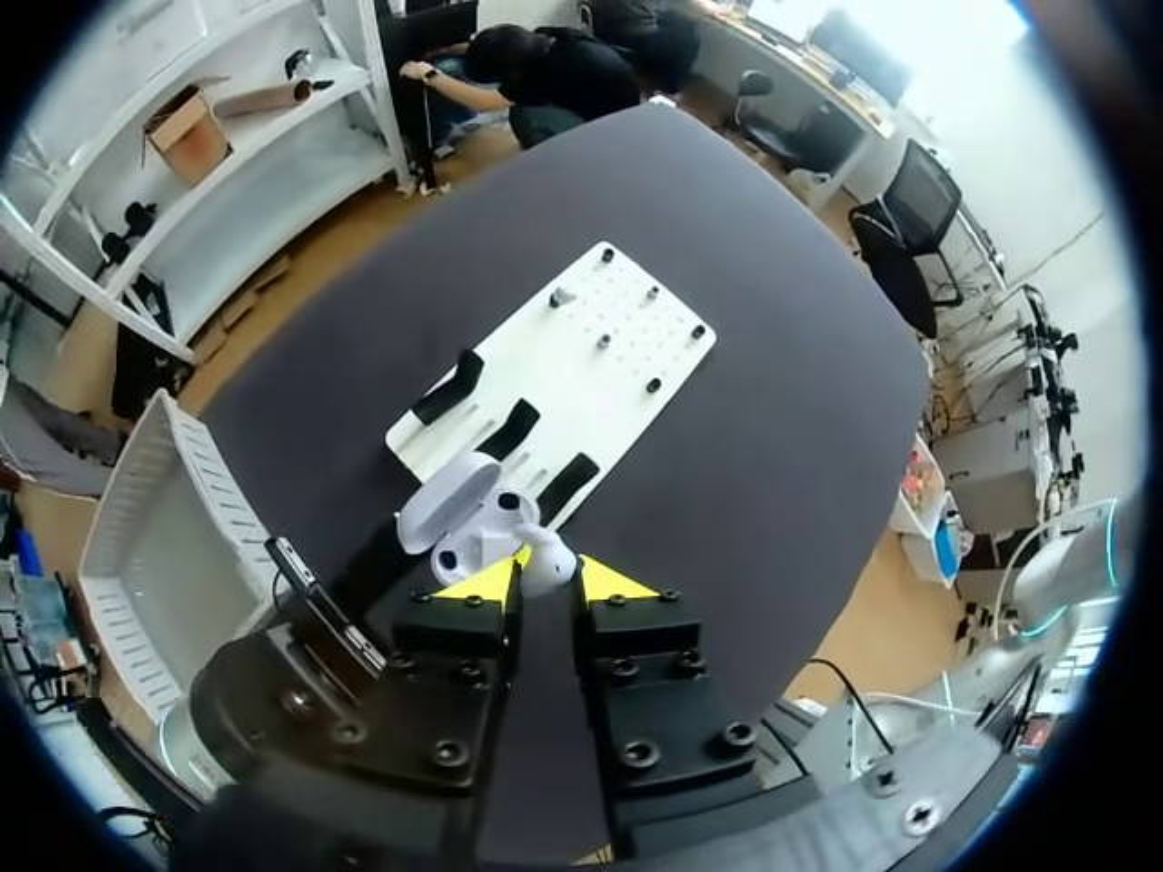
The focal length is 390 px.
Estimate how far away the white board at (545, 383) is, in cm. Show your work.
True span ≈ 15.7 cm
Edges: (494, 332), (619, 457)
Span in pixels = √((619 − 494)² + (457 − 332)²) = 177 px
Depth = focal length × true span ÷ span in pixels = 390 × 15.7 ÷ 177 = 34.6 cm
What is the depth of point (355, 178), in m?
1.067
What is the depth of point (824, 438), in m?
0.363
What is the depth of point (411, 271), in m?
0.353
